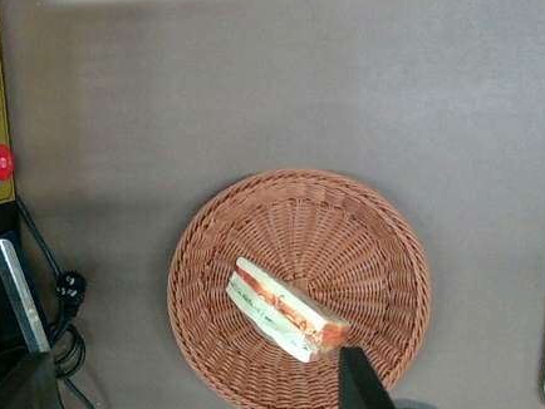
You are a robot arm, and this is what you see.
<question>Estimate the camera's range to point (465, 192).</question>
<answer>57.6 centimeters.</answer>
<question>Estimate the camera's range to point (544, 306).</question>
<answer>59.1 centimeters.</answer>
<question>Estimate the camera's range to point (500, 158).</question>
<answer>56.8 centimeters.</answer>
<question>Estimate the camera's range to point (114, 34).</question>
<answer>56.7 centimeters.</answer>
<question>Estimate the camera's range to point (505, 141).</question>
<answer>56.5 centimeters.</answer>
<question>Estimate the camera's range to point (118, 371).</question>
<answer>63.2 centimeters.</answer>
